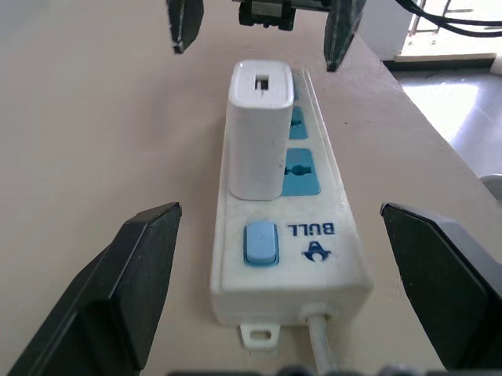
Q: open gripper how much for the pale blue switch at pixel (260, 242)?
A: Approximately 1.2 centimeters.
Q: How far is the power strip at pixel (329, 244) located from the white charger at pixel (260, 133)?
A: Approximately 4.7 centimeters.
Q: What's the distance to the pale blue switch at pixel (260, 242) from the camera position?
A: Approximately 11.0 centimeters.
Q: In this picture, how far from the camera is the printed word BULL at pixel (312, 230)?
A: Approximately 11.7 centimeters.
Q: Along the viewing direction, how far away is the power strip at pixel (329, 244)?
A: Approximately 11.3 centimeters.
